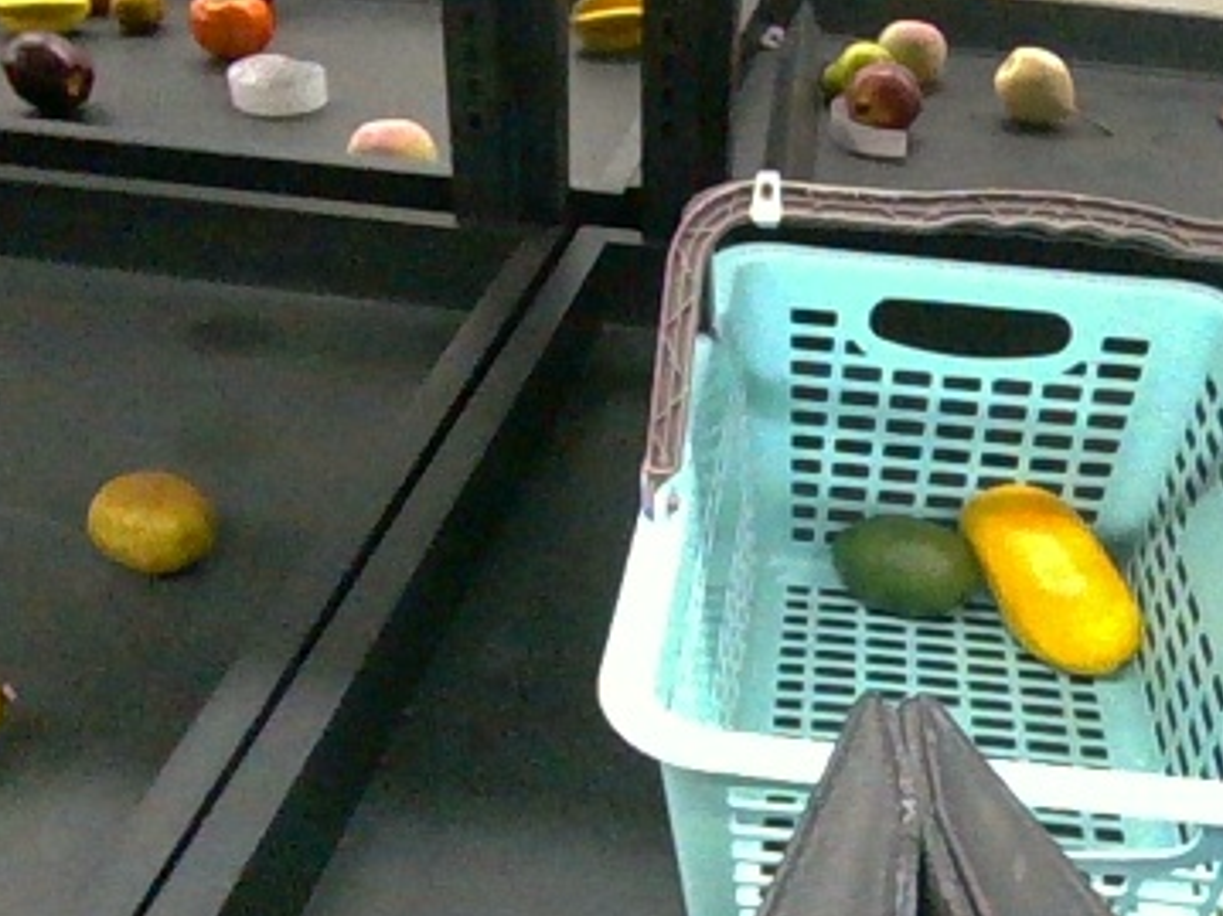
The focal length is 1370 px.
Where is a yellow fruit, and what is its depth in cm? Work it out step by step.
Location: (151, 519)
Edge pixels: (90, 522), (216, 522)
Span in the image = 216 − 90 = 126 px
Actual span ≈ 6.8 cm
Distance from the camera = focal length × actual span / span in the image = 1370 × 6.8 / 126 = 73.9 cm
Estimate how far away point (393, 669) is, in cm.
67.1
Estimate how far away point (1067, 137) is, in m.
1.453
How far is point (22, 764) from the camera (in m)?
0.644
